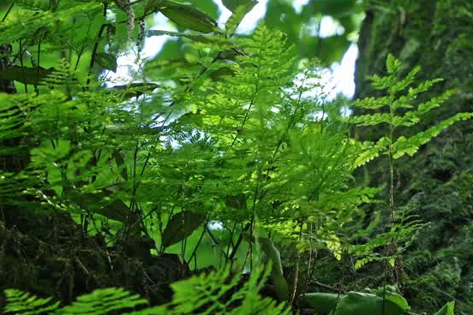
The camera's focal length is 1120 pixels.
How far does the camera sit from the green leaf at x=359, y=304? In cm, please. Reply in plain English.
The range from the camera to the green leaf at x=359, y=304 is 129 centimetres.
